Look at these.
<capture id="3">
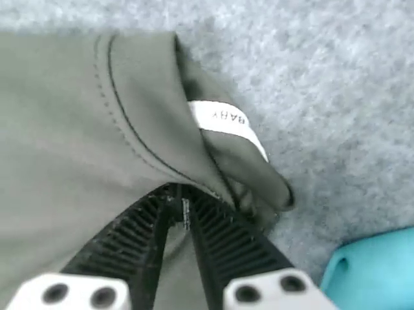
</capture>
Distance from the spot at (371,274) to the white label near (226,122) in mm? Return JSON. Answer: {"result_mm": 75}
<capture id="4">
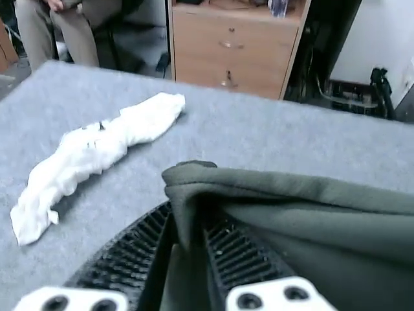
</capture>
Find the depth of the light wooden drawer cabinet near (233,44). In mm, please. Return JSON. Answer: {"result_mm": 1165}
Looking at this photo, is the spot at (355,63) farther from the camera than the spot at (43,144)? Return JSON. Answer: {"result": true}
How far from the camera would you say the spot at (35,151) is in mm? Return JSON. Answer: {"result_mm": 489}
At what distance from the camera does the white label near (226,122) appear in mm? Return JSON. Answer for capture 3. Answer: {"result_mm": 101}
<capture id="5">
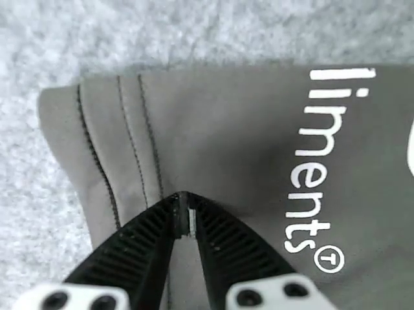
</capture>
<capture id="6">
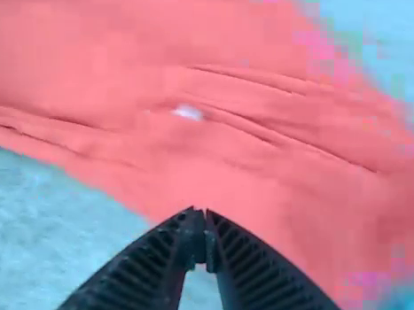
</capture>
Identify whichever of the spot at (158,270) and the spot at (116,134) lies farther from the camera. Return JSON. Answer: {"result": "spot at (116,134)"}
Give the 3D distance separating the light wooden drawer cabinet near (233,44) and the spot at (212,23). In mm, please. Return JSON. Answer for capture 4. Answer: {"result_mm": 116}
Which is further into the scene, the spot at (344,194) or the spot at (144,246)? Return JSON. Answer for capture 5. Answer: {"result": "spot at (344,194)"}
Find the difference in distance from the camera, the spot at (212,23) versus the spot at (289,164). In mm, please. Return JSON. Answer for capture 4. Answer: {"result_mm": 665}
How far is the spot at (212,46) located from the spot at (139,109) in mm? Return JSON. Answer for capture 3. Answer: {"result_mm": 32}
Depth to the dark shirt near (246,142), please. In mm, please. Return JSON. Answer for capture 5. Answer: {"result_mm": 108}
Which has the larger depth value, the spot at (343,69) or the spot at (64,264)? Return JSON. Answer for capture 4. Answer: {"result": "spot at (343,69)"}
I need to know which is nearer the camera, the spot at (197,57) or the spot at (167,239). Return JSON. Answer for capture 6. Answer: {"result": "spot at (167,239)"}
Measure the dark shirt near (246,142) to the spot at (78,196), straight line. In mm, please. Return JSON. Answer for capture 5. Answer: {"result_mm": 69}
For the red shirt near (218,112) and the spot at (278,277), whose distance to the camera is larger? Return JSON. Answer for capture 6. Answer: {"result": "red shirt near (218,112)"}
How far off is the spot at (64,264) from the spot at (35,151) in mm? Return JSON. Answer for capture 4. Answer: {"result_mm": 216}
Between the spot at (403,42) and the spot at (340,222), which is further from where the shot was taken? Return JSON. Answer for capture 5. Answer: {"result": "spot at (340,222)"}
